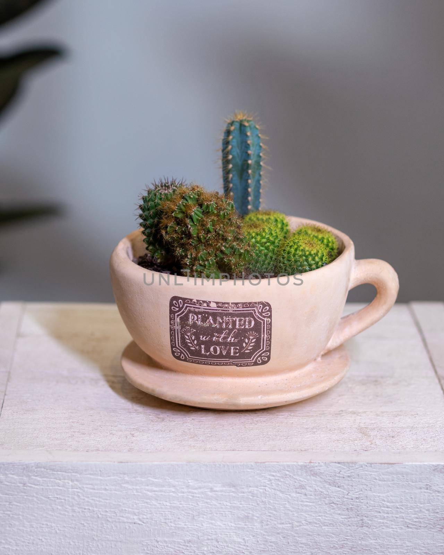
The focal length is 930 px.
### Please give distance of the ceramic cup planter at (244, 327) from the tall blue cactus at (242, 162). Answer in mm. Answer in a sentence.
The ceramic cup planter at (244, 327) and the tall blue cactus at (242, 162) sit about 142 mm from each other.

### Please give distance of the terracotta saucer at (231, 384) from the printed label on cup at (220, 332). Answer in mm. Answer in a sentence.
The terracotta saucer at (231, 384) and the printed label on cup at (220, 332) sit about 41 mm from each other.

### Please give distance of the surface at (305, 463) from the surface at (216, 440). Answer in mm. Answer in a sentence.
The surface at (305, 463) and the surface at (216, 440) sit about 56 mm from each other.

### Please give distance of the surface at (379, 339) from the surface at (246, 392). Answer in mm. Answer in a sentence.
The surface at (379, 339) and the surface at (246, 392) sit about 165 mm from each other.

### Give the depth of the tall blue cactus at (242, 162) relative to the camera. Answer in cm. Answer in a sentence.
The tall blue cactus at (242, 162) lies at roughly 63.6 cm from the camera.

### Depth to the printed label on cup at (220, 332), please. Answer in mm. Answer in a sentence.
The distance between the lens and the printed label on cup at (220, 332) is 546 mm.

